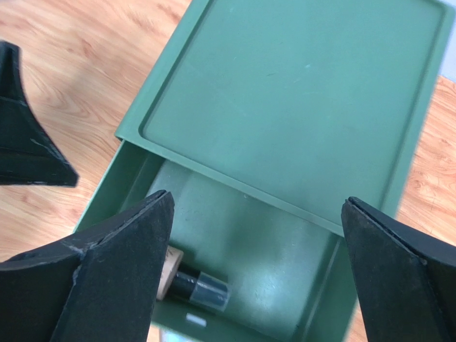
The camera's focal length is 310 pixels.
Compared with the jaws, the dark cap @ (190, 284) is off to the left.
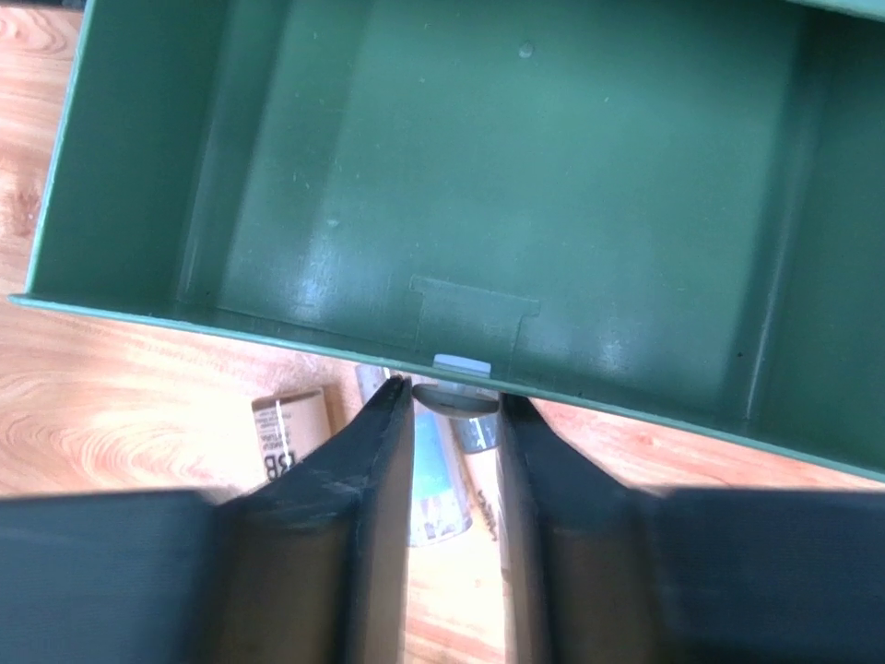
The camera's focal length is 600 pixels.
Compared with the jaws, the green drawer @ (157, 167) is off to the left.
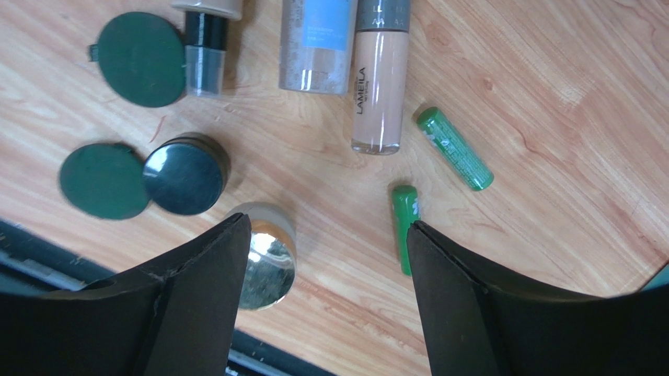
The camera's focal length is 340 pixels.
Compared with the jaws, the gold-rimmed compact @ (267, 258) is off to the left.
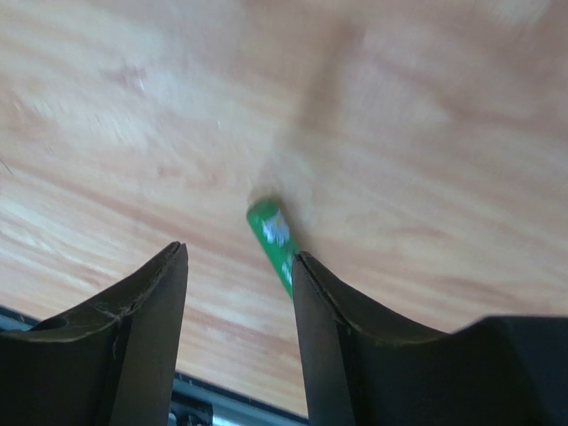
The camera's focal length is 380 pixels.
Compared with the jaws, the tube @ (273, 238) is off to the right.
